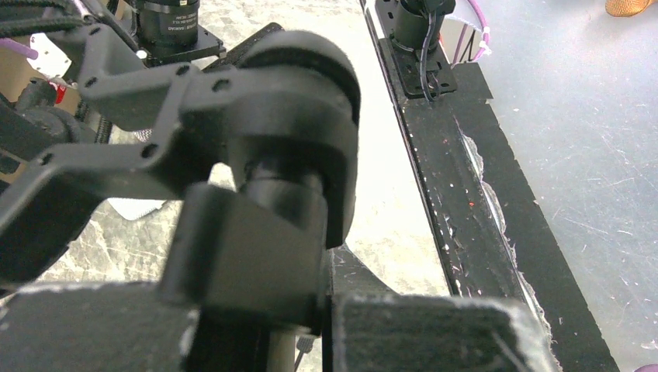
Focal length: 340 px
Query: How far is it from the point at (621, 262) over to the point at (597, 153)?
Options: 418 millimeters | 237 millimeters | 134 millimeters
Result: 134 millimeters
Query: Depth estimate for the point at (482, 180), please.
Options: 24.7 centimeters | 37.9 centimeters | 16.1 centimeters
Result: 37.9 centimeters
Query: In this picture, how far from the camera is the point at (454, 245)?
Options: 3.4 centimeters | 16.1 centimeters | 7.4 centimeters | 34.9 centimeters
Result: 34.9 centimeters
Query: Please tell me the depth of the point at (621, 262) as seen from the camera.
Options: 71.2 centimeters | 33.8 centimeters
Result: 33.8 centimeters
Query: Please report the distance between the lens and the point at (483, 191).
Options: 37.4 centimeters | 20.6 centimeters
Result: 37.4 centimeters
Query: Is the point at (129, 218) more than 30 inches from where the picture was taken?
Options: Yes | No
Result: No
